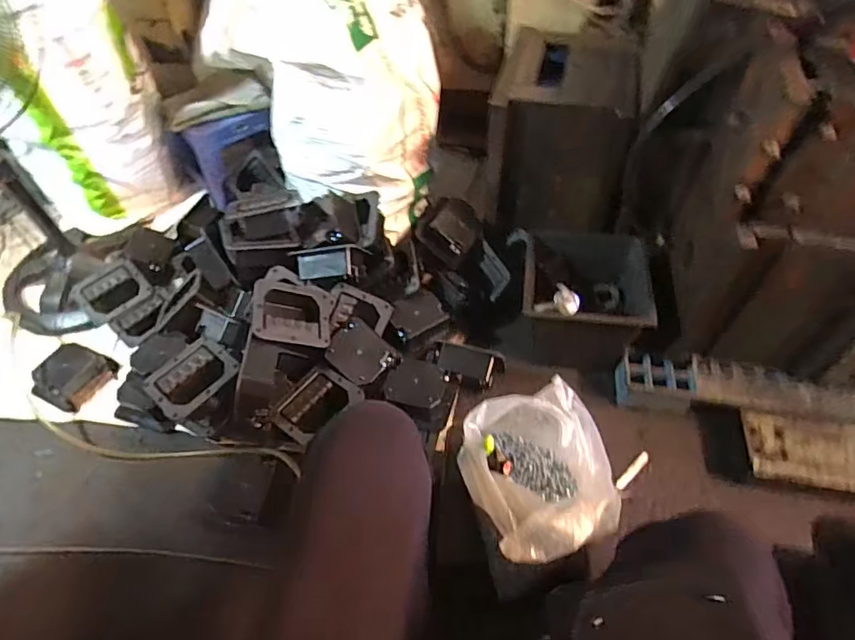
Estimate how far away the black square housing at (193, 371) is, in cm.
95.8
